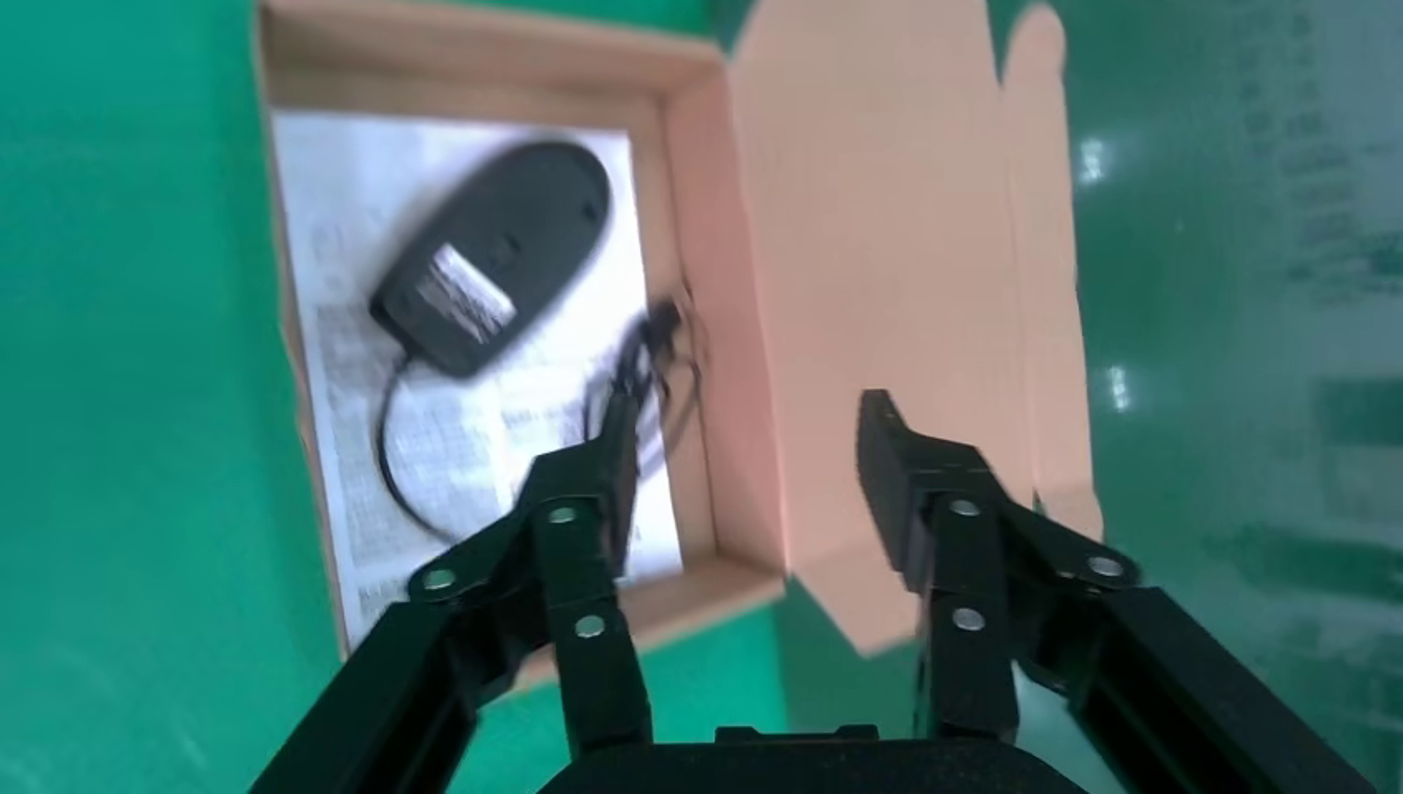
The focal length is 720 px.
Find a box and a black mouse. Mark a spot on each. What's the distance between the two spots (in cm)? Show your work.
Box: pixel (854, 172), depth ≈ 34.0 cm
Black mouse: pixel (488, 263), depth ≈ 29.2 cm
Difference across the image ≈ 16.7 cm
Depth difference = 34.0 - 29.2 = 4.8 cm
Distance = √(difference across the image² + depth difference²) = √(16.7² + 4.8²) = 17.4 cm
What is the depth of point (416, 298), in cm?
27.8
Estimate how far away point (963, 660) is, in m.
0.09
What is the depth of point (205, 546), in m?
0.25
